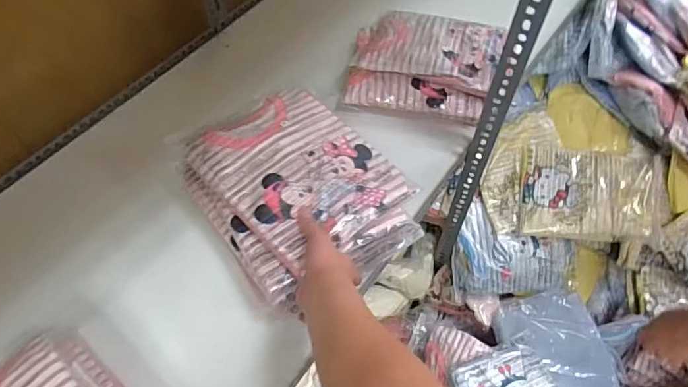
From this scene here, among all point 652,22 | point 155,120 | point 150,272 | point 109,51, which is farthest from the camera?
point 652,22

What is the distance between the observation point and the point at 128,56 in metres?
1.061

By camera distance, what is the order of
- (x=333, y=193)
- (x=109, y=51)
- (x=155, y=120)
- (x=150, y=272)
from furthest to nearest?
(x=109, y=51)
(x=155, y=120)
(x=150, y=272)
(x=333, y=193)

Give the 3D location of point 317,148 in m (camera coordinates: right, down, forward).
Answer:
(-0.036, -0.064, 0.687)

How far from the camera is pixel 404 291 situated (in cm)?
116.0

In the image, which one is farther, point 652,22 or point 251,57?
point 652,22

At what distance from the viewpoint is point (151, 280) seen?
2.429 feet

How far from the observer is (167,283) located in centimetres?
74.3

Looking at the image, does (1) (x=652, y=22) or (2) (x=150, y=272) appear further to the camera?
(1) (x=652, y=22)

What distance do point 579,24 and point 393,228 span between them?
0.790m

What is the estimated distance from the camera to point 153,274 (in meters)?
0.745

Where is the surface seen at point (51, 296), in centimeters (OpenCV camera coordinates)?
(-43.2, 15.5, 70.9)

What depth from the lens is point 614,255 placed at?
109.2cm

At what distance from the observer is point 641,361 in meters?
0.977

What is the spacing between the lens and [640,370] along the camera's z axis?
38.35 inches

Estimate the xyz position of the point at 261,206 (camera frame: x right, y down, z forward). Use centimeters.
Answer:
(-11.0, 1.9, 63.5)

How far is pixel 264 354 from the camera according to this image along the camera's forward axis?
0.661 metres

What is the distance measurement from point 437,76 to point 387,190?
282 mm

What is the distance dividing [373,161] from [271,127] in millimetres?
164

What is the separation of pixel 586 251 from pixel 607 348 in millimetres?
227

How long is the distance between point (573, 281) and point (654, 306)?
0.642 ft

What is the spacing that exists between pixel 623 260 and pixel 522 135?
387mm

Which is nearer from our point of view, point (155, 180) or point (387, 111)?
point (155, 180)
